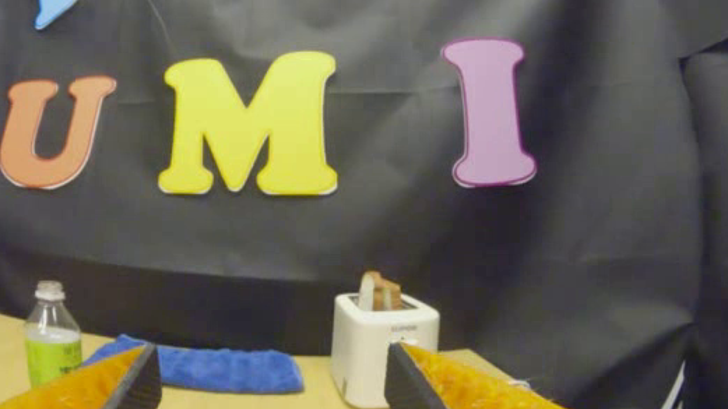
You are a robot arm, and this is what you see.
The estimated depth of the toaster near (375, 342) from the camera is 57.3 centimetres.
Weighing pixel (572, 384) against pixel (298, 23) for camera distance, the nearer is pixel (572, 384).
The estimated depth of pixel (62, 39) from the camera is 86.0 centimetres.
Measured in 3D, the distance from pixel (263, 366) to the toaster near (375, 342) is 25.0 centimetres.
Pixel (545, 284) has a depth from the camera of 78.1 centimetres.
